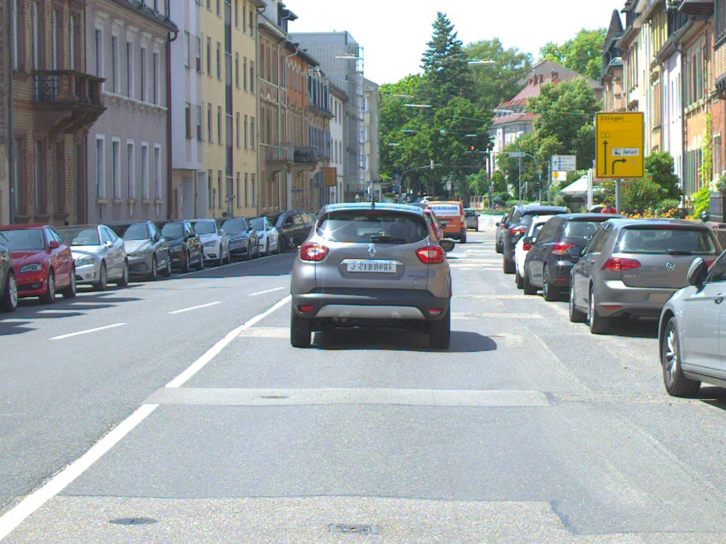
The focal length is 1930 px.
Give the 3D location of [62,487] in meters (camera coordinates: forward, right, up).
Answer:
(10.31, -1.60, -1.14)

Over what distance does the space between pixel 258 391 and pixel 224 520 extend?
6167 millimetres

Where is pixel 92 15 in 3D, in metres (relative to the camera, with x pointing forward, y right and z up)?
(56.49, -7.89, 7.45)

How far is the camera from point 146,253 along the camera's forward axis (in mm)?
45186

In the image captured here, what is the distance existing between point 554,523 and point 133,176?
53.7 m

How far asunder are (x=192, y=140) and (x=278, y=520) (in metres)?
62.5

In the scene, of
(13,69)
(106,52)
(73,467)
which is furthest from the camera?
(106,52)

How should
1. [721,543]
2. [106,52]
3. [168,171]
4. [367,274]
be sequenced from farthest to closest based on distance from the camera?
[168,171] > [106,52] > [367,274] > [721,543]

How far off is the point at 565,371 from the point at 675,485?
7.12 metres

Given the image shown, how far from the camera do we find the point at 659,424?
1338 centimetres

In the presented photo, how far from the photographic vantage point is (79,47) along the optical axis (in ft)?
179

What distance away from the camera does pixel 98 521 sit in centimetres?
912

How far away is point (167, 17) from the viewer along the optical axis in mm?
66917

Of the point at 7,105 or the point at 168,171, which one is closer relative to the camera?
the point at 7,105

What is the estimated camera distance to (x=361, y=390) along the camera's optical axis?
605 inches

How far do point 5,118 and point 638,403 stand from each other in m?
35.6

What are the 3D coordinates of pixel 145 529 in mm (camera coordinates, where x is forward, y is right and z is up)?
(8892, -996, -1172)

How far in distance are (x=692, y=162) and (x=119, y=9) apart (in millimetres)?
22127

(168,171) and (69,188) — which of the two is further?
(168,171)

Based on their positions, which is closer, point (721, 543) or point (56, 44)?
point (721, 543)

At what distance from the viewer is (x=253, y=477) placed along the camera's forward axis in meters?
10.6

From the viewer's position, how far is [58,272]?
33.3 m

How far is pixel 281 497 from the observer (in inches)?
391
